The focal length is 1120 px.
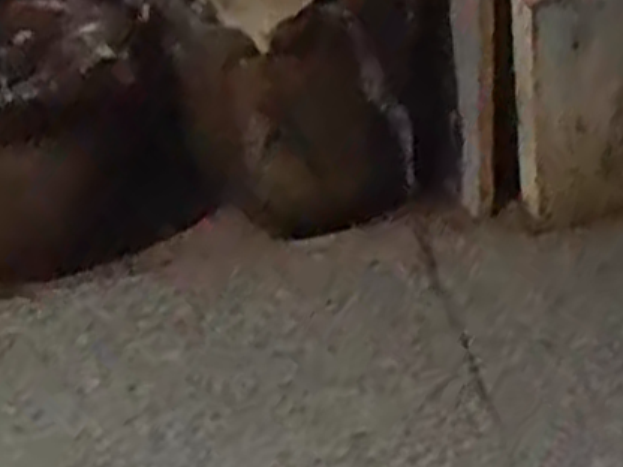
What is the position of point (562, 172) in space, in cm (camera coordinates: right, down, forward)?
(26.4, -6.4, 117.1)

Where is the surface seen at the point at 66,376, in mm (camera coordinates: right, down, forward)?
(-237, 139, 1106)

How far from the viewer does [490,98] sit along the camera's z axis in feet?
3.777

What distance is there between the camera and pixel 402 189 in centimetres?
117.3

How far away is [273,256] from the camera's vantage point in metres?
1.199

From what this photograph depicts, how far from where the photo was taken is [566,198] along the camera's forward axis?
3.911 feet

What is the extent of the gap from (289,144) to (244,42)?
11.7 cm

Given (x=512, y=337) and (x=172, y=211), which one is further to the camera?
(x=172, y=211)

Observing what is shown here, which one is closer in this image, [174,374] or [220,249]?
[174,374]

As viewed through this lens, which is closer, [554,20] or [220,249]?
[554,20]

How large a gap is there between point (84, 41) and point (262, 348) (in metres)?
0.353

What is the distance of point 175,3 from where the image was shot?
1.087 meters

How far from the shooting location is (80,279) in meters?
1.215

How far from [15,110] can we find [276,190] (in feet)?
0.891

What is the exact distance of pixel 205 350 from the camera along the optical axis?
3.451 ft

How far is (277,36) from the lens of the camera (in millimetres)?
1022

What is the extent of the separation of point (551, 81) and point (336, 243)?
0.914 ft

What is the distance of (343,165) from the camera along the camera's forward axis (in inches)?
45.24

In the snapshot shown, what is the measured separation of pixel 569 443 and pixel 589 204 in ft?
1.034

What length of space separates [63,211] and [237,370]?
0.303 meters

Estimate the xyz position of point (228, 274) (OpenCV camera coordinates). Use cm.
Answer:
(-8.8, 4.4, 119.9)
